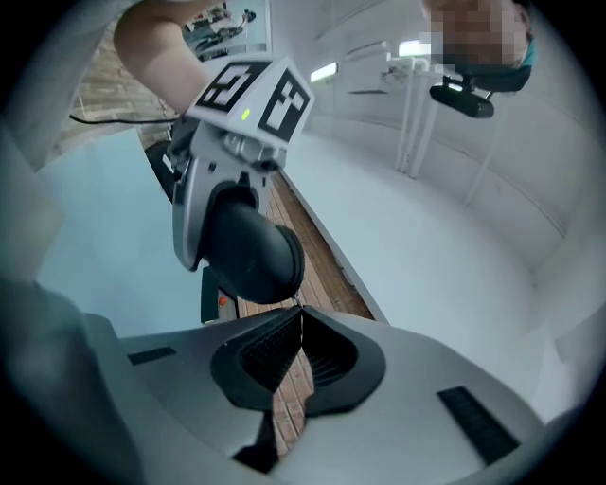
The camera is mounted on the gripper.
camera range to the point at column 225, row 304: 0.545 metres.
dist the case at pixel column 251, row 250 to the point at column 350, row 201: 1.116 metres.
the case at pixel column 251, row 250 depth estimate: 0.116 metres.
